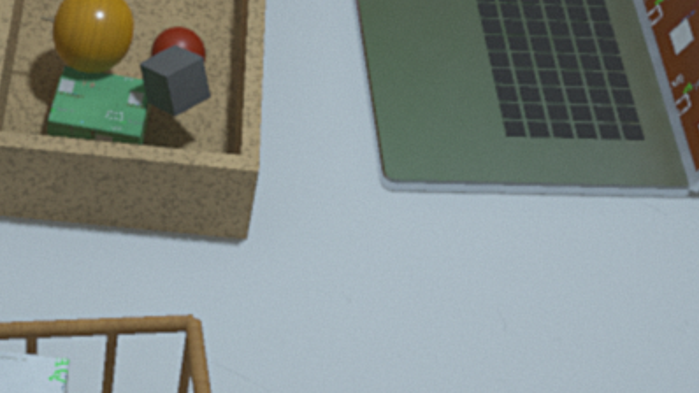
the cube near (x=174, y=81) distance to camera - 1.3 m
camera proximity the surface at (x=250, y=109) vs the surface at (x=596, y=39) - the surface at (x=250, y=109)
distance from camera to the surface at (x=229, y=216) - 1.3 m
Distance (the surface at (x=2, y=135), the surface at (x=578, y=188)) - 0.4 m
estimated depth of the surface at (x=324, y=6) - 1.5 m
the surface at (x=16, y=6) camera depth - 1.4 m
